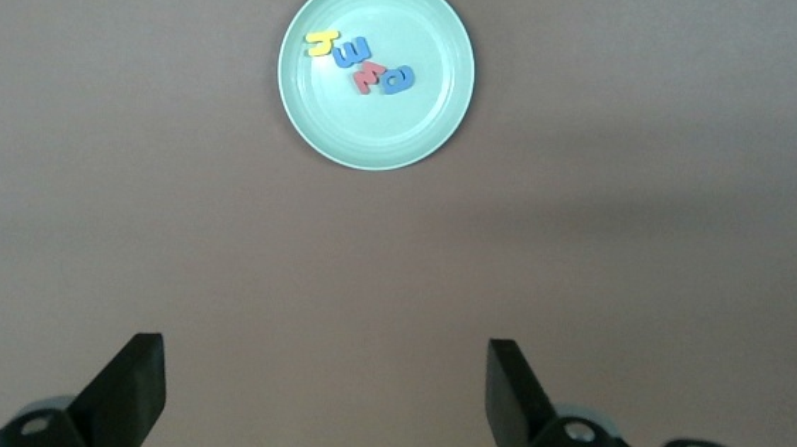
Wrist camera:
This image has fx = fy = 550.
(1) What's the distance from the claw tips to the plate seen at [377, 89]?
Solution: Around 43.9 centimetres
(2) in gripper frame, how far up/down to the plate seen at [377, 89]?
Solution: 9.8 centimetres up
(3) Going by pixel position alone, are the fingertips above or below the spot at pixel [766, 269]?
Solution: Below
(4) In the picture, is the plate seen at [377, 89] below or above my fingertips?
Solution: Above
